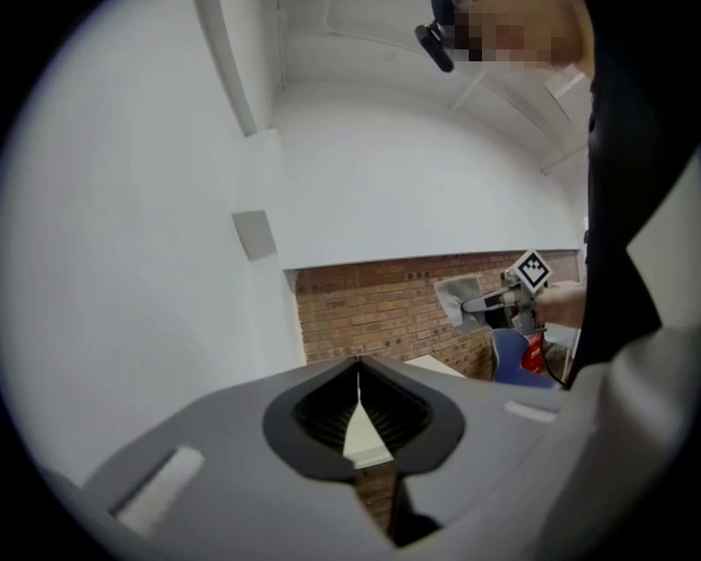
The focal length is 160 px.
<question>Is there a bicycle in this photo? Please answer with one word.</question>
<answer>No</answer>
<question>How far away does the spot near (x=454, y=301) sit from the point where this was shot?</question>
<answer>34.3 cm</answer>
<question>Which of these two is further from the camera: point (x=410, y=185), point (x=221, y=345)?</question>
<answer>point (x=410, y=185)</answer>
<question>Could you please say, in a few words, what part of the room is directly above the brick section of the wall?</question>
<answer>A plain white wall section</answer>
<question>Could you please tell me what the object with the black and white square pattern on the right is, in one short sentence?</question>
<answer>It is a square visual marker tag attached to a hand-held device.</answer>
<question>how far away is point (x=233, y=315) from the camera in this shot</question>
<answer>53.2 cm</answer>
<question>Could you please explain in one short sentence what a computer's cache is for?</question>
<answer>A cache keeps frequently used data close at hand so that it can be accessed more quickly.</answer>
